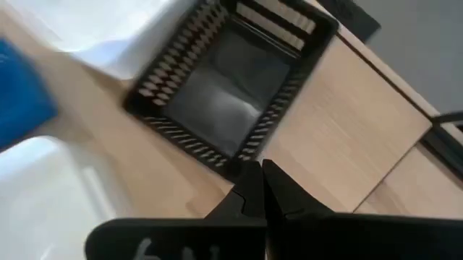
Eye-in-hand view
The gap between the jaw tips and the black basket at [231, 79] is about 179 millimeters.
